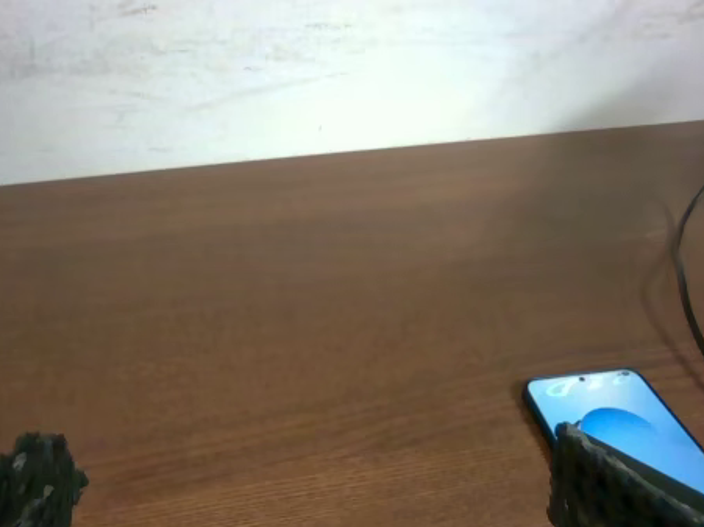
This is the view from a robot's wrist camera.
(1) Quick one: lateral offset from the jaws to the phone at x=608, y=399? Measure in inches. Answer in JSON. Use signs: + is right.
Solution: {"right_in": 6.8}
